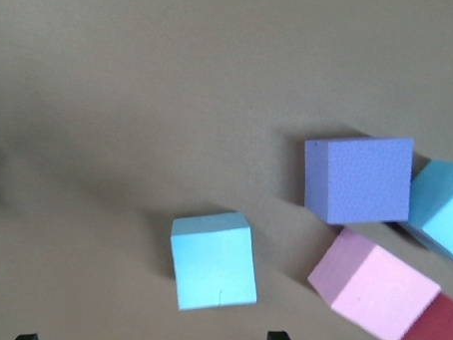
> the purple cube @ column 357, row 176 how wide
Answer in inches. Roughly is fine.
3 in
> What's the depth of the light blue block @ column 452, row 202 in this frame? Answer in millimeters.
283 mm
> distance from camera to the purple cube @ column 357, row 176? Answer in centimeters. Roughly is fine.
28 cm
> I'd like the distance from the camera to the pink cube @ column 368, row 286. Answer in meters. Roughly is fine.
0.29 m
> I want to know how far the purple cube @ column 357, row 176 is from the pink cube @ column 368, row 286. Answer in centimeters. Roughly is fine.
9 cm
